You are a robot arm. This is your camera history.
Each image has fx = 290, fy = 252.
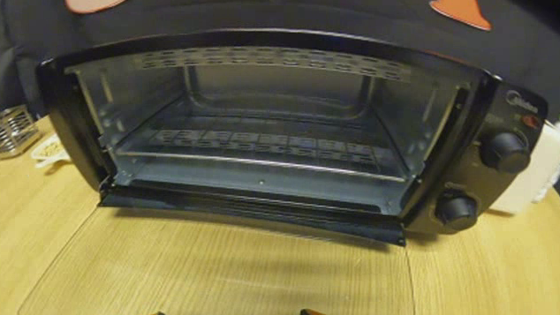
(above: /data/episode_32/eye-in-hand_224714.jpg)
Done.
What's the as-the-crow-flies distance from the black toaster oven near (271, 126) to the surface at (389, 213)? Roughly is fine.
I get 20 cm.
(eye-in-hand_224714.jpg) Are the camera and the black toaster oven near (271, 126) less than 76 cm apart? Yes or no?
yes
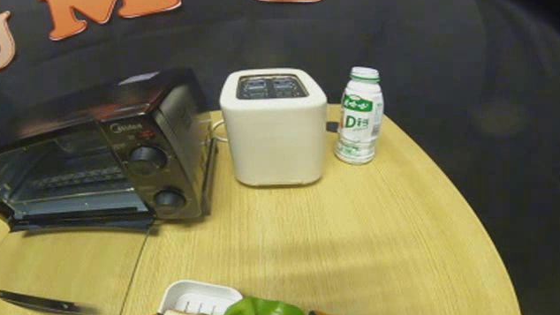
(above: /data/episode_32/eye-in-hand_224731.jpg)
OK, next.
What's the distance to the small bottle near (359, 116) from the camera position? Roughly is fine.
About 38 cm from the camera.
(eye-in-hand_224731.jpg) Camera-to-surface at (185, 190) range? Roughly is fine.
It's about 29 cm away.
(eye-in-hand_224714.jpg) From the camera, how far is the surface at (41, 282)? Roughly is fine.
Its depth is about 19 cm.
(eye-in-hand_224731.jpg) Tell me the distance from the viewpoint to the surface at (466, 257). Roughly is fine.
It's 28 cm away.
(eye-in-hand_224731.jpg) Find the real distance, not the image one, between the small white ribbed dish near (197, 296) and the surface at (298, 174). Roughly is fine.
Around 20 cm, point to point.
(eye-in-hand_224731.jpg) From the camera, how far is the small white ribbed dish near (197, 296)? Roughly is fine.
Around 24 cm.
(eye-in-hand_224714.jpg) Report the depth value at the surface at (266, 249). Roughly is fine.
Estimated at 24 cm.
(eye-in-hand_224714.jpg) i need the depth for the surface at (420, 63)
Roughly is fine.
15 cm from the camera.
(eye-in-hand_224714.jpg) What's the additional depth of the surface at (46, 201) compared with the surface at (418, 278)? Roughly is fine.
10 cm.
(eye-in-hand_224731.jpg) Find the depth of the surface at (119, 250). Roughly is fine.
The surface at (119, 250) sits about 31 cm away.
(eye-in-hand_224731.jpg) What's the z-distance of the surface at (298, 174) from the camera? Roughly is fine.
36 cm from the camera.
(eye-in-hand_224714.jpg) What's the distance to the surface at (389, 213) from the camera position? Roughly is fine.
I'd estimate 23 cm.
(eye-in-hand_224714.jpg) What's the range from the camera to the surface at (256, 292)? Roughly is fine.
Roughly 20 cm.
